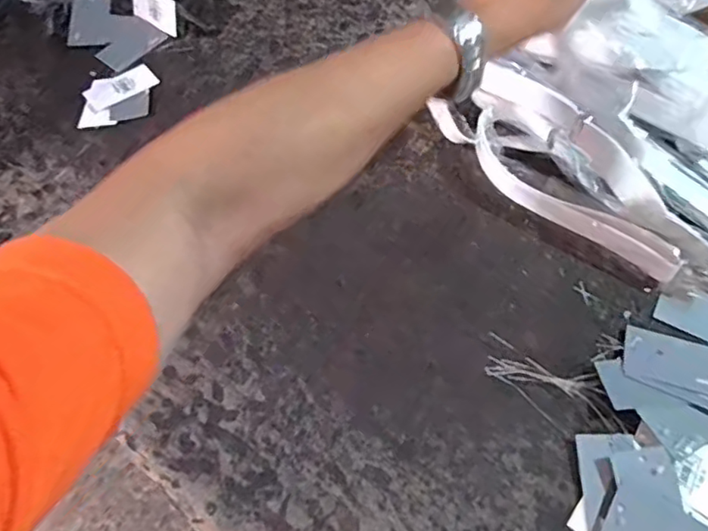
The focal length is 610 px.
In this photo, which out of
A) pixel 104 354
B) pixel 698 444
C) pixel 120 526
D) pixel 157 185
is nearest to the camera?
pixel 104 354

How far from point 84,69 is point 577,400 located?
1.957ft

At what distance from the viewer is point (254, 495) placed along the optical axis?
1.512 ft

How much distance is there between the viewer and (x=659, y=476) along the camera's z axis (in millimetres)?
415

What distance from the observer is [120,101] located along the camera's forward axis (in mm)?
648

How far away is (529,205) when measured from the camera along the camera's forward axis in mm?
507

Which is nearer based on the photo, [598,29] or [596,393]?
[596,393]

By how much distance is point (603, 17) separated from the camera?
50.8 centimetres

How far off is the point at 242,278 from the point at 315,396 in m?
0.121

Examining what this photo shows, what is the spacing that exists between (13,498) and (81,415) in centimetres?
3.0

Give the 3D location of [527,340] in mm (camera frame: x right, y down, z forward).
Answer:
(138, 57, 479)

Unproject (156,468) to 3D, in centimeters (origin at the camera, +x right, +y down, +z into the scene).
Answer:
(-14.2, 14.4, 47.9)

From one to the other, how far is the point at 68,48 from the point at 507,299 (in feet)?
1.825

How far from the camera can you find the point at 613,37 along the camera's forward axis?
20.34 inches

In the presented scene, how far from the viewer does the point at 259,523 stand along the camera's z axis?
1.485 ft

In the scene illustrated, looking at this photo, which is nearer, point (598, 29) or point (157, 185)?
point (157, 185)

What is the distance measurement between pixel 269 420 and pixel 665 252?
0.337m

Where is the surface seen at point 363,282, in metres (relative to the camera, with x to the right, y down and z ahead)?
(0.010, 0.012, 0.524)

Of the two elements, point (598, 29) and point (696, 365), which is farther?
point (598, 29)

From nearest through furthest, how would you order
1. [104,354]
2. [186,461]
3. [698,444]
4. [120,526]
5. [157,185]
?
[104,354]
[157,185]
[698,444]
[186,461]
[120,526]

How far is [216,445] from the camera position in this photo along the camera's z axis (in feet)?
1.569

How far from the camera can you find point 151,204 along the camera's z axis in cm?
29.2

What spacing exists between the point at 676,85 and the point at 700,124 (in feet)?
0.137
